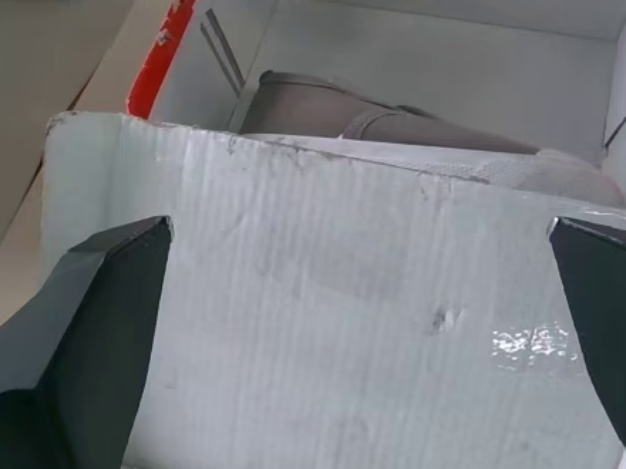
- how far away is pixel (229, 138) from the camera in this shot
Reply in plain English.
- It's about 197 millimetres away.
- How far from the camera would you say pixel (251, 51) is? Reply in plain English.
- 310 millimetres.
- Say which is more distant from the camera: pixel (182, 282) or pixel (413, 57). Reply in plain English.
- Pixel (413, 57) lies farther out.
